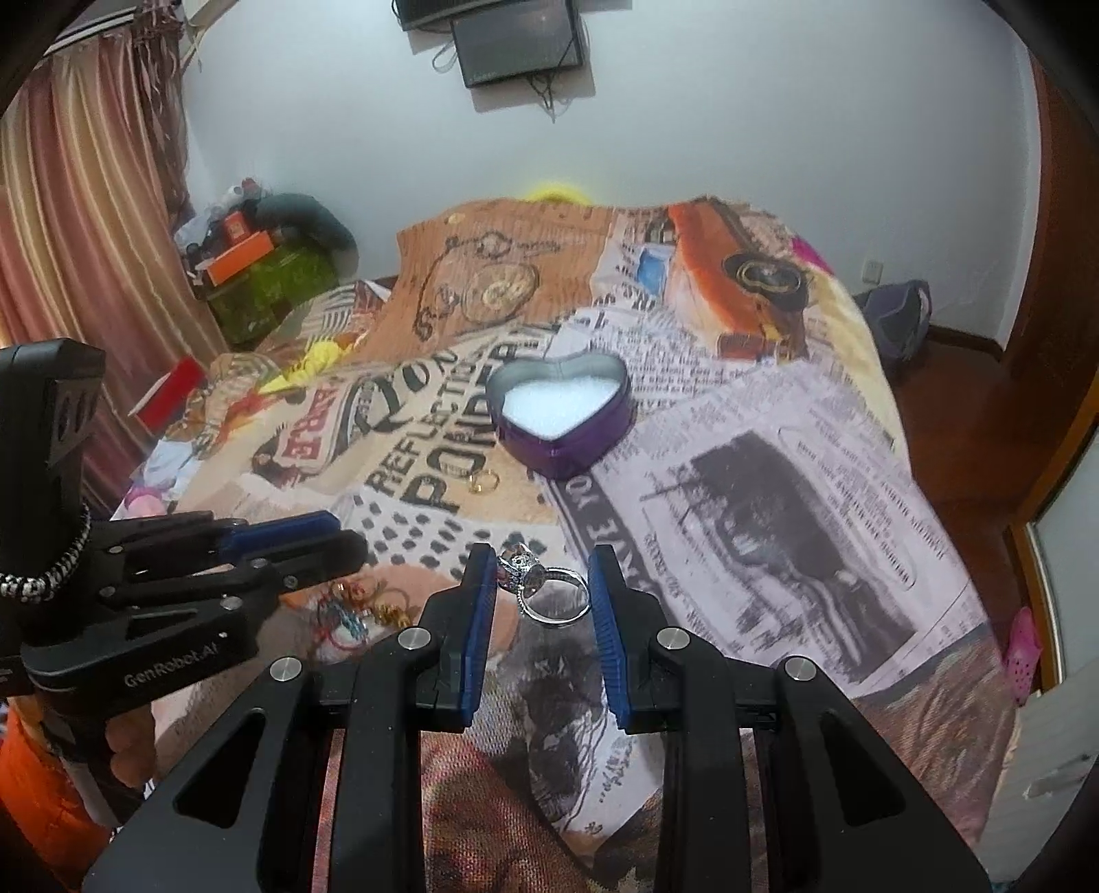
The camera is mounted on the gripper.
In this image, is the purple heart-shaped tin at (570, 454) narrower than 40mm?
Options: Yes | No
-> No
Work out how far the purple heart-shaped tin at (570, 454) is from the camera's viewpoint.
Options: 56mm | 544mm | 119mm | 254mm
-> 254mm
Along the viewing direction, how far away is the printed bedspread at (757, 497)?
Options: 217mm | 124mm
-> 217mm
